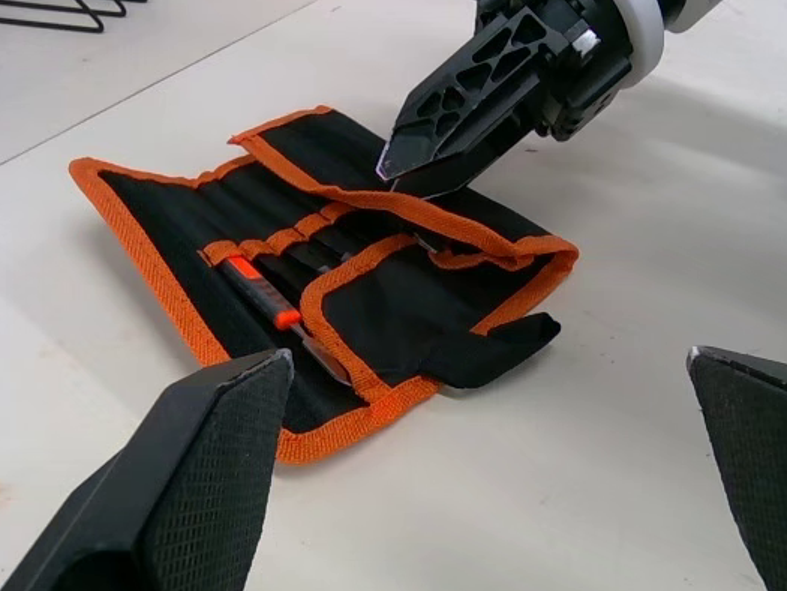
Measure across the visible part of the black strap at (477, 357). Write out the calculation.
True size: about 4.9 cm
Edge pixels: (420, 370), (550, 341)
Size in pixels = sqrt((550 - 420)^2 + (370 - 341)^2) = 133 px
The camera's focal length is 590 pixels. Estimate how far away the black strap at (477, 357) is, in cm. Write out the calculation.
Depth = focal length * true size / size in pixels = 590 * 4.9 / 133 = 21.7 cm
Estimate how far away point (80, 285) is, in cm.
22.0
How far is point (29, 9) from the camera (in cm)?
40.2
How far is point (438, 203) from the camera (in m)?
0.25
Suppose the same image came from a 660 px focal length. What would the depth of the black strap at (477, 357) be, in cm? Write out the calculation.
Depth = focal length * true size / size in pixels = 660 * 4.9 / 133 = 24.3 cm
